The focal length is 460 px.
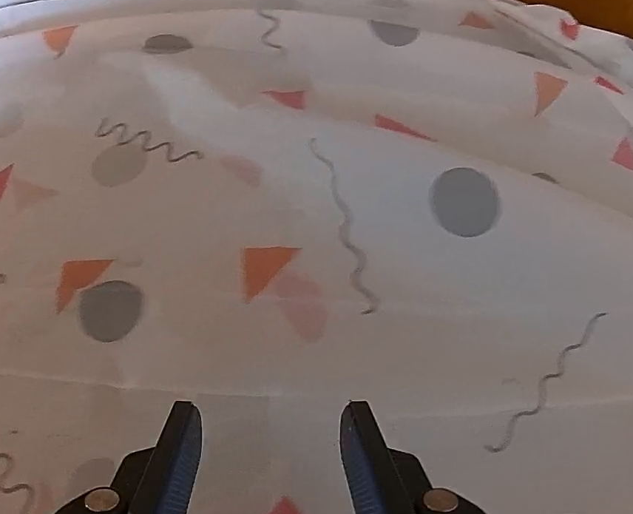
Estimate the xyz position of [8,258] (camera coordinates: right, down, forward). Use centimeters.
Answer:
(-15.5, -0.2, 19.2)

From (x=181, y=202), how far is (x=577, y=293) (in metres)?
0.195

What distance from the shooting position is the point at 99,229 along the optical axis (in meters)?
0.205

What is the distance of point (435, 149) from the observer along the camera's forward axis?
0.198 meters

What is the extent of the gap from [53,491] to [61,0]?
35.2 centimetres

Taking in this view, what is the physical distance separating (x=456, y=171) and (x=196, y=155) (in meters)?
0.132

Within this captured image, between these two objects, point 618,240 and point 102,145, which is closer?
point 618,240

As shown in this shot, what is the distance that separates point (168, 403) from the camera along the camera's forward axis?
0.166 metres

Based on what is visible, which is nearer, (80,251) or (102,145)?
(80,251)

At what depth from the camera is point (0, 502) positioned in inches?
5.25

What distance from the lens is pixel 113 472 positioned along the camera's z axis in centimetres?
14.9

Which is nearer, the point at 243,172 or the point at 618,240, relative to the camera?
the point at 618,240

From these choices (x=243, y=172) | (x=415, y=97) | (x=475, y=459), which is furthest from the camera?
(x=415, y=97)

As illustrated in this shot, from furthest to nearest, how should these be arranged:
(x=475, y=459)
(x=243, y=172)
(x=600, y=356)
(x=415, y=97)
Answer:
(x=415, y=97), (x=243, y=172), (x=600, y=356), (x=475, y=459)

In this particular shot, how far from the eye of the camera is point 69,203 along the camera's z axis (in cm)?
21.2

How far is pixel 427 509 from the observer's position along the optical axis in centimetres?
7.2

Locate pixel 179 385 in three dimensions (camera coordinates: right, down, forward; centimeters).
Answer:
(-5.4, 5.1, 17.0)

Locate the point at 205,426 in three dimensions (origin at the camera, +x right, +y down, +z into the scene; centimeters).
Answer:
(-4.2, 6.5, 16.3)

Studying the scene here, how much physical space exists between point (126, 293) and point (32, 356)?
53mm

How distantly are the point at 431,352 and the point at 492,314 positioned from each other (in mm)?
36

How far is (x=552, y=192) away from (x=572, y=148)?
10.2 centimetres

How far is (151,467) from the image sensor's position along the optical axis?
8.2 centimetres

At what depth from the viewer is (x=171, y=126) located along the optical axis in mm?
239
